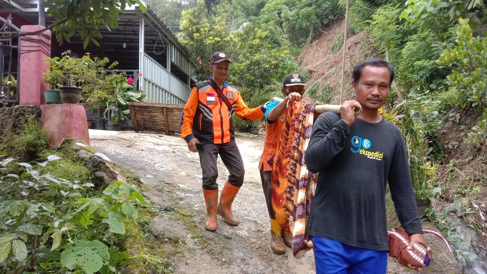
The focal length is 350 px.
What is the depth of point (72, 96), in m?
5.727
